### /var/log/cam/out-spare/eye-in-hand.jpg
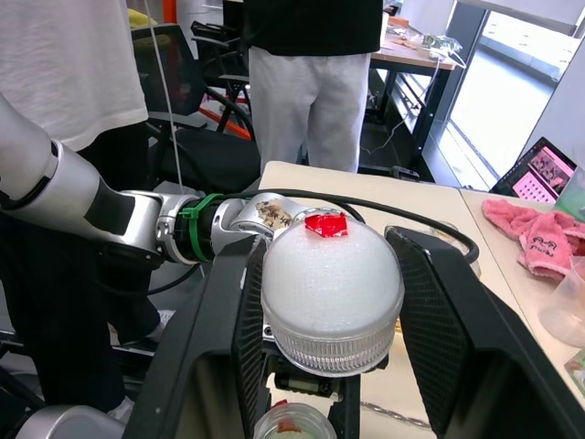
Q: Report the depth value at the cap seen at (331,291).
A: About 82 millimeters.
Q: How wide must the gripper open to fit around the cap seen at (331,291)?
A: About 33 millimeters.
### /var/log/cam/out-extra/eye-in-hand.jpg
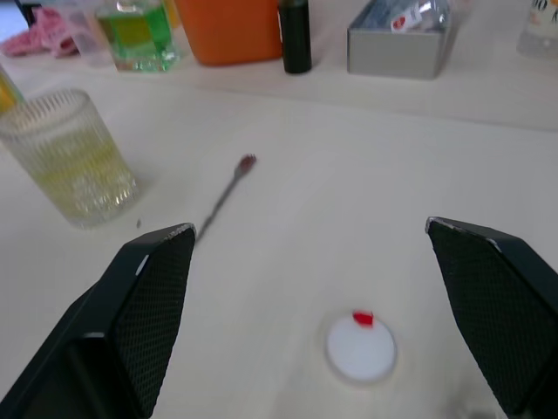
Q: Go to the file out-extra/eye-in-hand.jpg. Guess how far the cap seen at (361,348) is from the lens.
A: About 182 millimeters.
